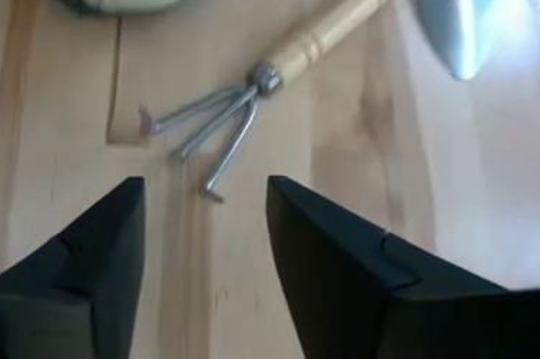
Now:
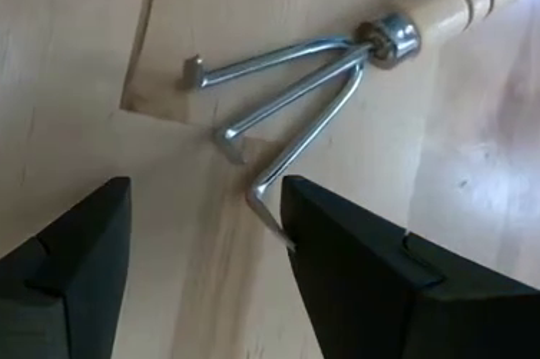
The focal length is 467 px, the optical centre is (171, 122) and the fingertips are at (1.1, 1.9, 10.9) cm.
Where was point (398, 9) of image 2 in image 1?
[265, 61]
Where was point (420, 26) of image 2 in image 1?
[279, 69]
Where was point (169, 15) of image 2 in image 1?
[129, 90]
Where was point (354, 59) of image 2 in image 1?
[248, 95]
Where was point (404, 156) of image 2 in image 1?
[300, 152]
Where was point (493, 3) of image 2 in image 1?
[321, 47]
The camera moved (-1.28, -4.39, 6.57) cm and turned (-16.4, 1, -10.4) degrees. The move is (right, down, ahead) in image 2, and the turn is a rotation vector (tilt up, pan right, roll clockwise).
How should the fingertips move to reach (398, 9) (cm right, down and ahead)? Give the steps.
In image 1: (265, 61)
Lens distortion: small
Corrected for the turn = (265, 61) rotated by (16.4, -1, 10.4) degrees = (286, -64)
Parallax in x = 286 - 398 = -112 px
Pixels from centre = 286 - 171 = 115 px
Depth = (focal length * move right - pixels from centre * move ahead) / parallax = (467 * (-1.28) - 115 * 6.57) / (-112) = (-597.76 - 755.55) / (-112) = -1353.31 / (-112) = 12.1 cm
Right of the camera = (x - centre x) * depth / focal length = (398 - 171) * 12.1 / 467 = 5.9 cm
Down from the camera = (y - centre y) * depth / focal length = (9 - 122) * 12.1 / 467 = -2.9 cm
Offset = (right, down, depth) - fingertips = (5.9, -2.9, 12.1) - (1.1, 1.9, 10.9) = (4.8, -4.8, 1.2) cm
Would the fingertips close on that exact spot? no
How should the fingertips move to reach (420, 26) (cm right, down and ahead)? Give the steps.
In image 1: (279, 69)
Lens distortion: small
Corrected for the turn = (279, 69) rotated by (16.4, -1, 10.4) degrees = (299, -52)
Parallax in x = 299 - 420 = -121 px
Pixels from centre = 299 - 171 = 128 px
Depth = (focal length * move right - pixels from centre * move ahead) / parallax = (467 * (-1.28) - 128 * 6.57) / (-121) = (-597.76 - 840.96) / (-121) = -1438.72 / (-121) = 11.9 cm
Right of the camera = (x - centre x) * depth / focal length = (420 - 171) * 11.9 / 467 = 6.3 cm
Down from the camera = (y - centre y) * depth / focal length = (26 - 122) * 11.9 / 467 = -2.4 cm
Offset = (right, down, depth) - fingertips = (6.3, -2.4, 11.9) - (1.1, 1.9, 10.9) = (5.2, -4.3, 1.0) cm
Would the fingertips close on that exact spot? no
